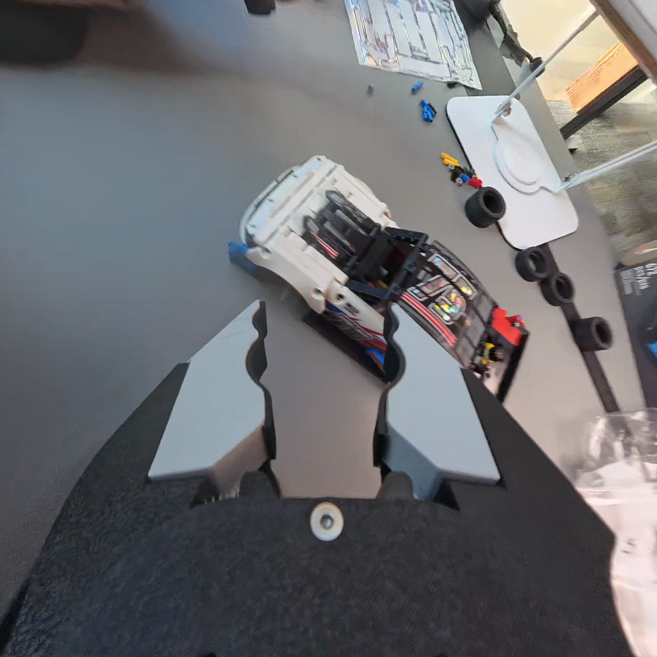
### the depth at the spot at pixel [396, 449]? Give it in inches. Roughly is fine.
It's roughly 3in from the lens.

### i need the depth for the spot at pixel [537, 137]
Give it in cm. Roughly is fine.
About 42cm from the camera.

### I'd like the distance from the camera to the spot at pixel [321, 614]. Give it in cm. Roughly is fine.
Looks like 4cm.

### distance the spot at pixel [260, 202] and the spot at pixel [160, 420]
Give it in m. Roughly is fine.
Around 0.19m, point to point.

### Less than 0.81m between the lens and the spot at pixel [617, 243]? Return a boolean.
False

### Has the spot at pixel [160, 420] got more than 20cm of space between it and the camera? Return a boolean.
False

